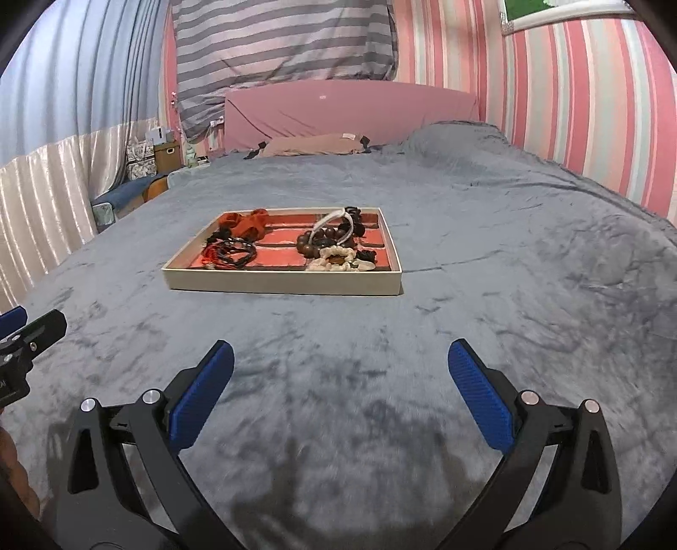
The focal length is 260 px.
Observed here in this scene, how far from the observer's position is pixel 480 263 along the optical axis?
0.374m

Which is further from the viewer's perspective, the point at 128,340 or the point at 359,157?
the point at 359,157

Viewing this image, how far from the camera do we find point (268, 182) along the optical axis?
2.821ft

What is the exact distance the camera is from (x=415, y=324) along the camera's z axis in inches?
10.76

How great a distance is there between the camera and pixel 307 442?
164 millimetres

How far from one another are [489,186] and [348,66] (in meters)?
1.565

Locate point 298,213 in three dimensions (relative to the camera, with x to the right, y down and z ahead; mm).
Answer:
(-79, -113, 514)

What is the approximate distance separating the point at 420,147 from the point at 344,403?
1.534 m

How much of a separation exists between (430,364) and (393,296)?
0.111 meters

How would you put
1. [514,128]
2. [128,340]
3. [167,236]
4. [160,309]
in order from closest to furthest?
1. [128,340]
2. [160,309]
3. [167,236]
4. [514,128]

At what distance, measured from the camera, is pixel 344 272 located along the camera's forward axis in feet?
0.999

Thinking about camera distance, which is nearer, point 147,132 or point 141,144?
point 141,144

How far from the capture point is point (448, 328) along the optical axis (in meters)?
0.264

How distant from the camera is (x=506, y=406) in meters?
0.063

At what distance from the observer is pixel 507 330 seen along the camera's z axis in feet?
0.810

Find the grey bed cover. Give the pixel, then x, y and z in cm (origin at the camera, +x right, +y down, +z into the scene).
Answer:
[507,296], at (22.8, 3.6, 29.7)

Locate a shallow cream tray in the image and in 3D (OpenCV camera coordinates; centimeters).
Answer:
[283,284], at (-6.7, 1.9, 31.4)

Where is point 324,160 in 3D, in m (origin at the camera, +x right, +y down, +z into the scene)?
(-0.070, -0.557, 1.256)

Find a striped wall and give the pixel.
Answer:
(571, 105)

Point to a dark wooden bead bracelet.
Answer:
(321,245)

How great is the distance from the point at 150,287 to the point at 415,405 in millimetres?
394
